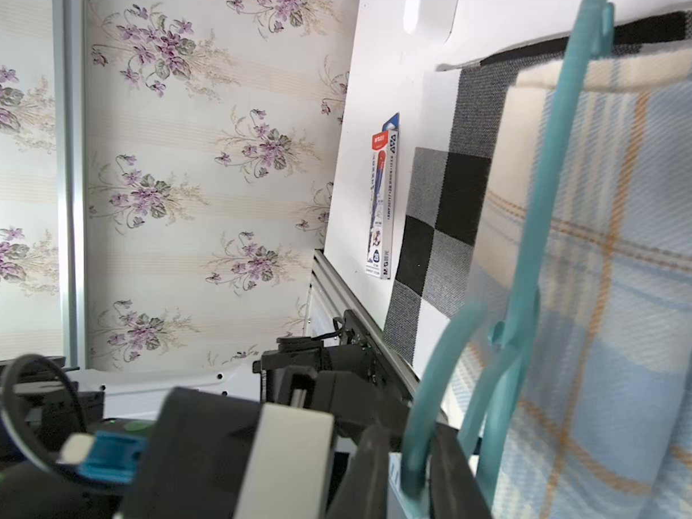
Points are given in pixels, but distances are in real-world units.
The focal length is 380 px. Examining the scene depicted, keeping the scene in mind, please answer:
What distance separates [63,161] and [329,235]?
0.396 m

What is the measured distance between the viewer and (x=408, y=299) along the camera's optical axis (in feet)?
1.423

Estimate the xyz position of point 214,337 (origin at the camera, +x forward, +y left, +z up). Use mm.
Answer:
(810, 249, -140)

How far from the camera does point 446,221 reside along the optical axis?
367mm

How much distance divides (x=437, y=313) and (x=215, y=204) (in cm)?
48.6

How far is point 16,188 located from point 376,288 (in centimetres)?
53.7

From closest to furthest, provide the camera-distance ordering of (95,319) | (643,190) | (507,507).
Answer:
(643,190) < (507,507) < (95,319)

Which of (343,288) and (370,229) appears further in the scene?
(343,288)

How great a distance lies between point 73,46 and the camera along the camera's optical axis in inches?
21.51

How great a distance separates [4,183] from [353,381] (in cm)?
65.9

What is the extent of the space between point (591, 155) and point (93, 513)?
258 millimetres

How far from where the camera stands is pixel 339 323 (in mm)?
629

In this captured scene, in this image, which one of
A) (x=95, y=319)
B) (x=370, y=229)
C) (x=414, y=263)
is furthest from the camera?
(x=95, y=319)

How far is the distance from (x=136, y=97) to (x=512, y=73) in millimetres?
573

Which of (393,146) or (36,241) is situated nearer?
(393,146)

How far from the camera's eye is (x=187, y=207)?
2.315 feet

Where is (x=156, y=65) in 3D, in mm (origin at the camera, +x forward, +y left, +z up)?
(616, 283, 280)

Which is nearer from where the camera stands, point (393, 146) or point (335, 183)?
point (393, 146)

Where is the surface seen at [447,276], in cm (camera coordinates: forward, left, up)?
(36.8, -10.2, -1.5)

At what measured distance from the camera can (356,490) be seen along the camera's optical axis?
3.01 inches

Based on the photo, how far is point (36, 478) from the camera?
0.166 m

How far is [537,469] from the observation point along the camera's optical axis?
21.0 centimetres

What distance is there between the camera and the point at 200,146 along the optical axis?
2.217ft
